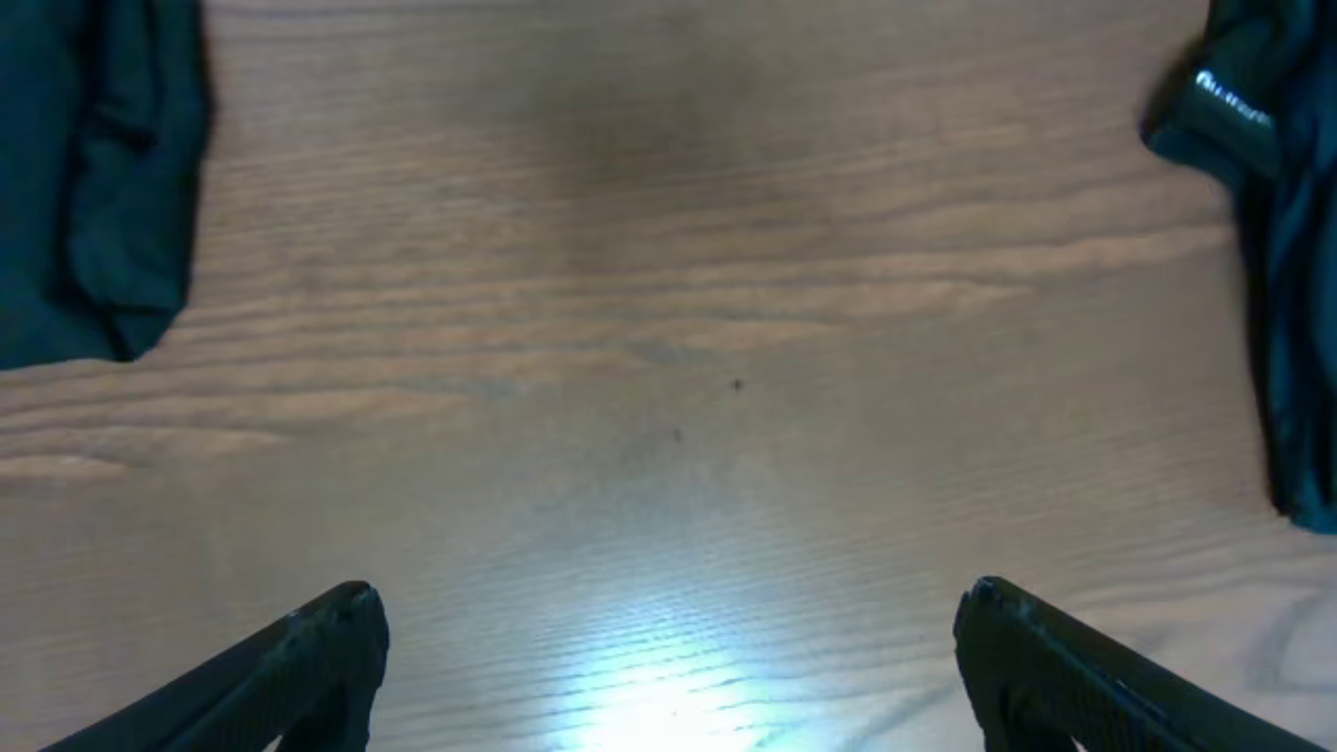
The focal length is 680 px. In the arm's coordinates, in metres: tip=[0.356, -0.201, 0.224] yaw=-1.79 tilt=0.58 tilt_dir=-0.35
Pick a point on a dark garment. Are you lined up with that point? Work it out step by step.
Dark garment: at (105, 113)
Spot straight below the gripper: (629, 503)
Error right in the picture ≈ -0.236 m
Error up in the picture ≈ 0.172 m
Picture right, in the arm's axes = (cos(yaw), sin(yaw)) = (cos(-1.79), sin(-1.79)) = (-0.217, -0.976)
Picture up, in the arm's axes = (-sin(yaw), cos(yaw)) = (0.976, -0.217)
Move = error right × picture right + error up × picture up = -0.236 × (-0.217, -0.976) + 0.172 × (0.976, -0.217) = (0.219, 0.193) m
New position = tip + move = (0.356, -0.201) + (0.219, 0.193) = (0.575, -0.008) m
Length of the move = √(0.219² + 0.193²) = 0.292 m
Lined up (within 0.02 m)? 0.292 ≥ 0.02, so no
